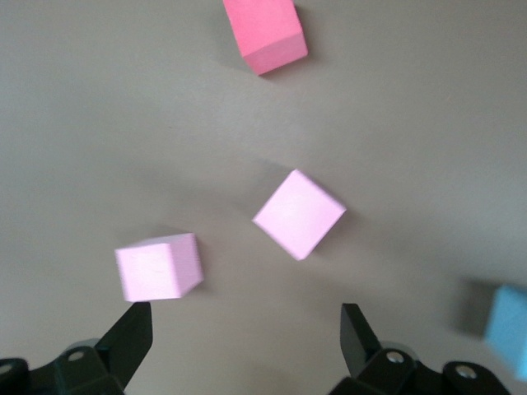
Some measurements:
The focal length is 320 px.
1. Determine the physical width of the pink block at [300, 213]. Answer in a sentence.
My estimate is 60 mm.
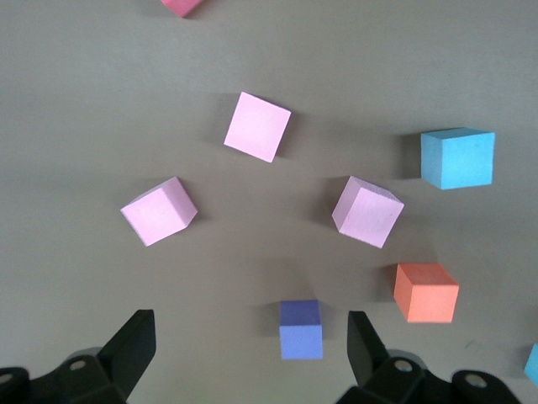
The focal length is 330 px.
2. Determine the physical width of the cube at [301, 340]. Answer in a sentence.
My estimate is 59 mm.
